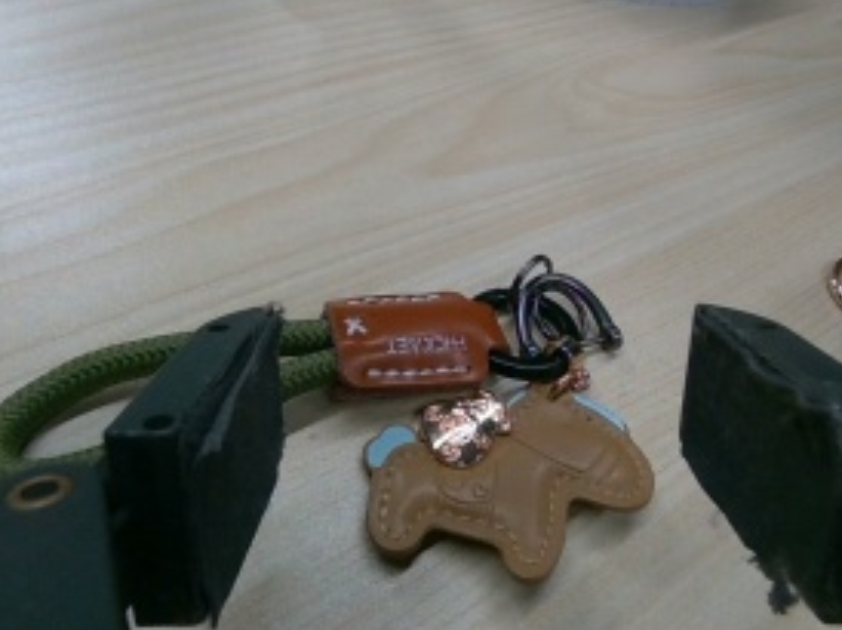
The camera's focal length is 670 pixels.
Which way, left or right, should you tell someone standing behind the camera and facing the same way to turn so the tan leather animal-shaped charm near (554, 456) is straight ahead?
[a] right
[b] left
[a] right
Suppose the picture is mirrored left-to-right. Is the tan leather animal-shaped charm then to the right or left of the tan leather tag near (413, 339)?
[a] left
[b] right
[a] left
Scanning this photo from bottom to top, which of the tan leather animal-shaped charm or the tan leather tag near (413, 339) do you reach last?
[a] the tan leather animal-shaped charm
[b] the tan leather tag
[b] the tan leather tag
